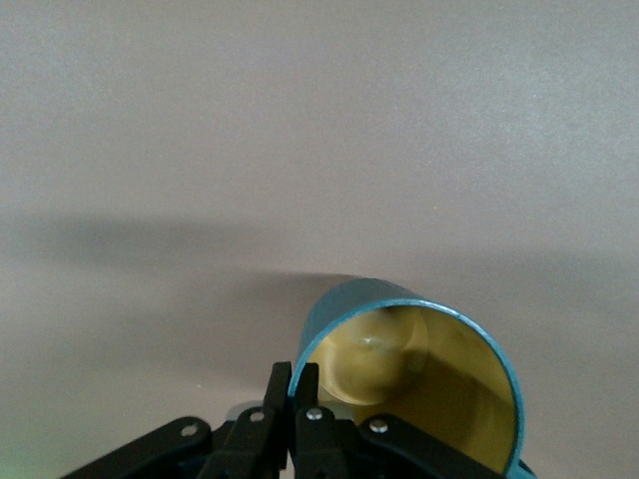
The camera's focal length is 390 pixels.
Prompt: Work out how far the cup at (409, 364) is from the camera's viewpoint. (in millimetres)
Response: around 217 millimetres

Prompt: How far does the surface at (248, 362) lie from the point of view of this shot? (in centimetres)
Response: around 26.0 centimetres

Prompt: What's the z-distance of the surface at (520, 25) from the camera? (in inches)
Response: around 8.5 inches

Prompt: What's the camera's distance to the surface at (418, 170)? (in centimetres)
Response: around 23.4 centimetres

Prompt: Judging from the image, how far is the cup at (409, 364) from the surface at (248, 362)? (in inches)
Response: around 4.3 inches

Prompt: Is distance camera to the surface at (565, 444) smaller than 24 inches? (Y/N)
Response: Y

